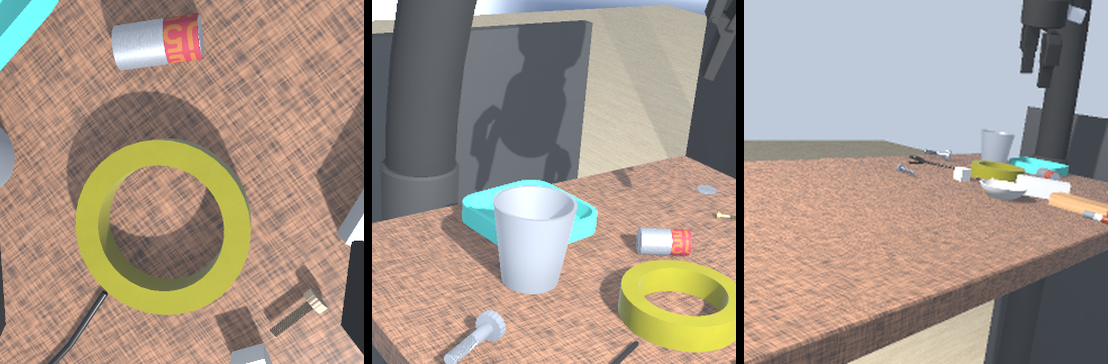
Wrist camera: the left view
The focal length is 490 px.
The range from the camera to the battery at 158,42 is 273 millimetres.
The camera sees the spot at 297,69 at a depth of 289 millimetres.
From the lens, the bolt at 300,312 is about 297 millimetres away.
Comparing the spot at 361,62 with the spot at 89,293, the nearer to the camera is the spot at 361,62.
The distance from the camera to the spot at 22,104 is 318 millimetres.
